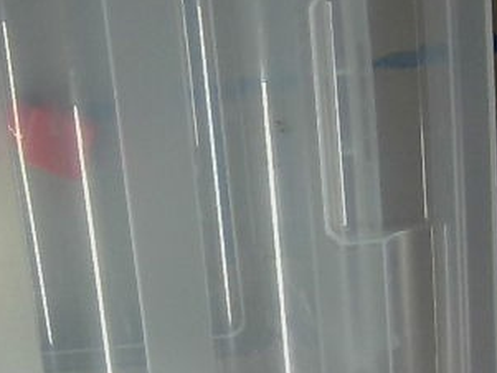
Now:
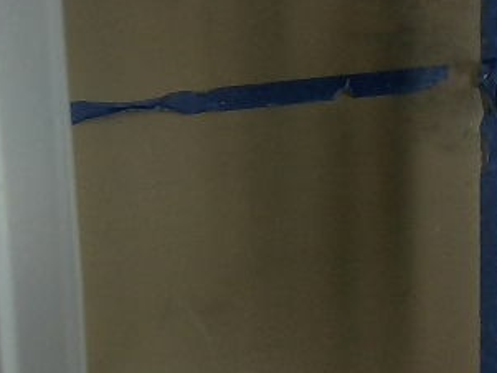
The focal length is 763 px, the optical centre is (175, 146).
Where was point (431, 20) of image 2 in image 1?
out of view
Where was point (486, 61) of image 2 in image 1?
out of view
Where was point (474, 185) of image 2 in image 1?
out of view
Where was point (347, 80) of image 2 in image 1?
out of view
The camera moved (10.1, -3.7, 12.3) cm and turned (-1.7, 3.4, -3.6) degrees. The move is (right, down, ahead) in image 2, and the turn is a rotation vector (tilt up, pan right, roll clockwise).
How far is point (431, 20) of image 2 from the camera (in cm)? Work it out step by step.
Same point in image 1: out of view, so can't triangulate
Depth by eye: about 30.5 cm
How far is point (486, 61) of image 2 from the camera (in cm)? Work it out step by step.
Same point in image 1: out of view, so can't triangulate
Depth by eye: about 30.9 cm
